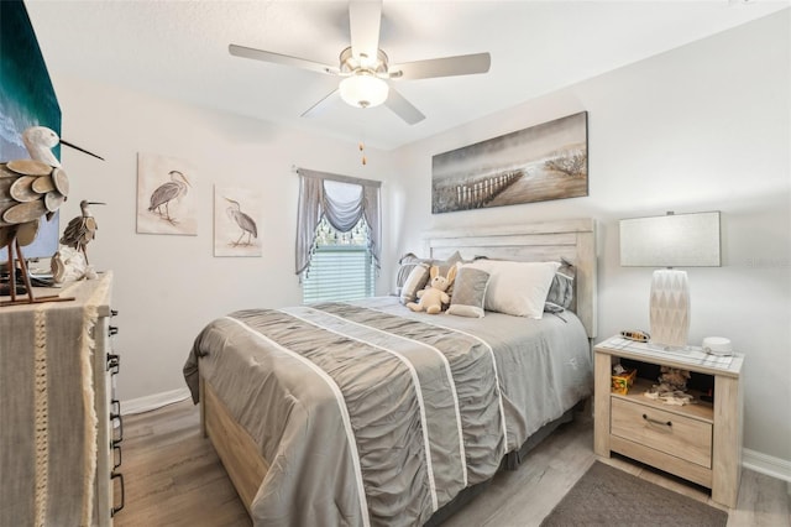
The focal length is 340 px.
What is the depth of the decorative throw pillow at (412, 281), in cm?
292.8
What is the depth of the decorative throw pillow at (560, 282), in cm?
251.6
